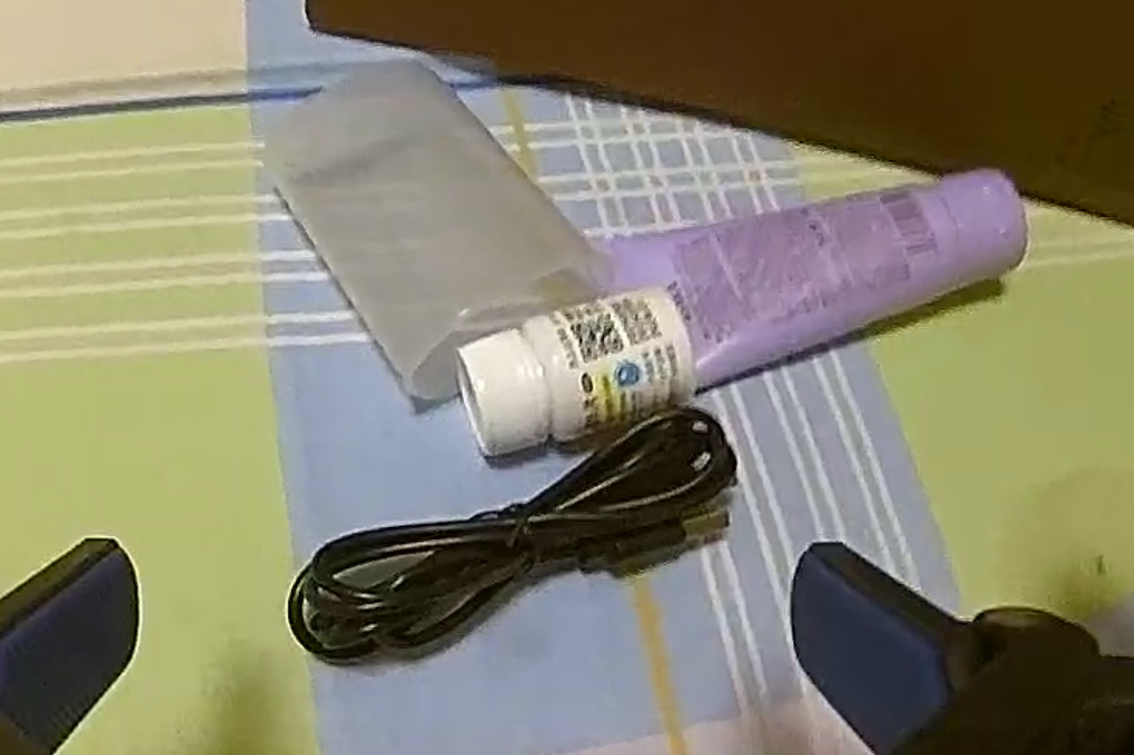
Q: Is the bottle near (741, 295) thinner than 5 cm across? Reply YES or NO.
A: YES.
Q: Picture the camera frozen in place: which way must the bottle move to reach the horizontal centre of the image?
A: left
